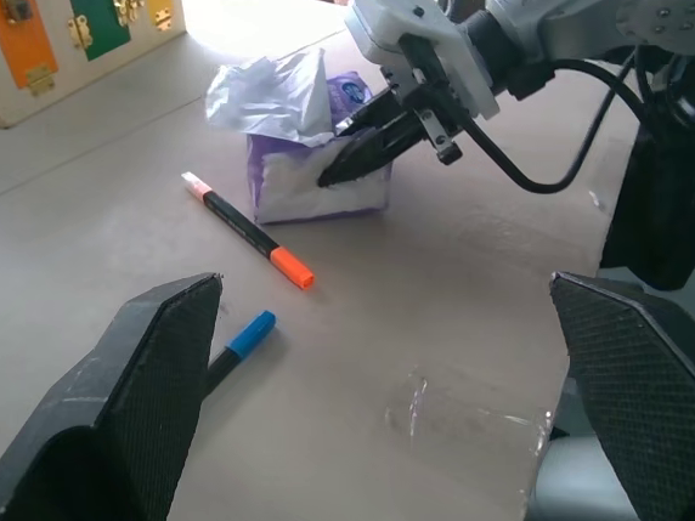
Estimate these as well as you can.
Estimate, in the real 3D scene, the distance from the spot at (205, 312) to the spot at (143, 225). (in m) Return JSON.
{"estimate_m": 0.237}
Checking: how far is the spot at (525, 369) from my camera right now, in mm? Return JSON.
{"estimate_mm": 244}
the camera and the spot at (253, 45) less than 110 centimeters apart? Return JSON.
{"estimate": true}
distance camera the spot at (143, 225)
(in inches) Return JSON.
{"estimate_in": 11.8}
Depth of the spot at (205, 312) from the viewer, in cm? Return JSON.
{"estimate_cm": 8.9}
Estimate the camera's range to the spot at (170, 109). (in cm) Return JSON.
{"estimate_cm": 42.3}
